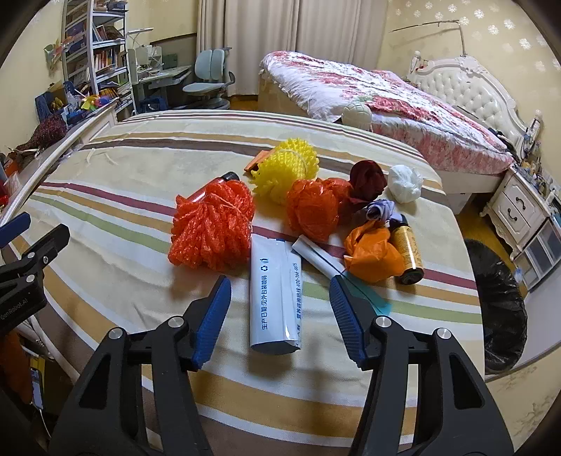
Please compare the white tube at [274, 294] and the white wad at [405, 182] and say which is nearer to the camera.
The white tube

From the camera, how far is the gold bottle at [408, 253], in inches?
6.4 inches

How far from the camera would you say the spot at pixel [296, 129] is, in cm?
36.2 centimetres

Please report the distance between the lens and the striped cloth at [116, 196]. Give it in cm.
21.6 centimetres

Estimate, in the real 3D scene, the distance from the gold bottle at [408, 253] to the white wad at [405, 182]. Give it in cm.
10.3 centimetres

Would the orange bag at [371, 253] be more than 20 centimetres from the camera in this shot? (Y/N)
N

